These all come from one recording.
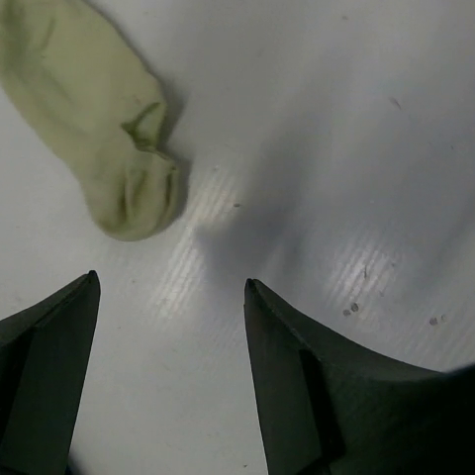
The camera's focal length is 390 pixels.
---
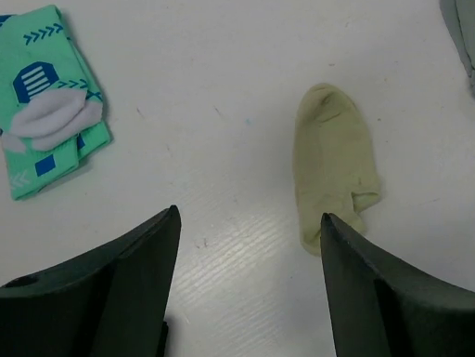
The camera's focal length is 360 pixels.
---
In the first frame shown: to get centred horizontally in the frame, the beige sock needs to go right.
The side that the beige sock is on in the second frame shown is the right.
